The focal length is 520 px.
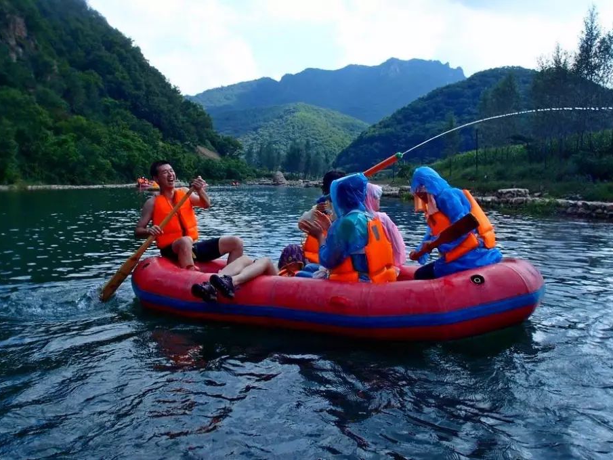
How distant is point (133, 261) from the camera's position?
275 inches

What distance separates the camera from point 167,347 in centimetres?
531

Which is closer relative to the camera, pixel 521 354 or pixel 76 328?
pixel 521 354

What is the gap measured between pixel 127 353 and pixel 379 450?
2837mm

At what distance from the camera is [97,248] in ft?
37.8

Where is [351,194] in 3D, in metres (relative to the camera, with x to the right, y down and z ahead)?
(0.44, -0.34, 5.08)

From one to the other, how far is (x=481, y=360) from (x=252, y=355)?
214 centimetres

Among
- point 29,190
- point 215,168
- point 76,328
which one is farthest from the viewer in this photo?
point 215,168

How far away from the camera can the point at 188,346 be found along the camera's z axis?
5324 millimetres

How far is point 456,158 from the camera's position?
155 feet

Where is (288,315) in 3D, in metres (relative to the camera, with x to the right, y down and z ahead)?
(-0.19, 0.90, 5.53)

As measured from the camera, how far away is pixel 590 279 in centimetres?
775

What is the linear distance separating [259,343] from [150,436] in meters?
1.95

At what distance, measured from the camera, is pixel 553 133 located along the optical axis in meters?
32.7

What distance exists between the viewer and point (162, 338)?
557cm

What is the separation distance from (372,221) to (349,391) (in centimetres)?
169

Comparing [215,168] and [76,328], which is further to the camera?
[215,168]

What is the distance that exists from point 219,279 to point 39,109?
56.7 meters

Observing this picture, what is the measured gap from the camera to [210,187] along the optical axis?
56610mm

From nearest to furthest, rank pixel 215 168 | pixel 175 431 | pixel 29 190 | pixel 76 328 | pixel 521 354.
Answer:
pixel 175 431 → pixel 521 354 → pixel 76 328 → pixel 29 190 → pixel 215 168

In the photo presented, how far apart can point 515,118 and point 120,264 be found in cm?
4013

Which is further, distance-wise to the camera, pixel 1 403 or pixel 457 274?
pixel 457 274

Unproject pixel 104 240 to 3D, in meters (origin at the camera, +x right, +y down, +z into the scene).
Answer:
(-4.84, 0.26, 12.79)
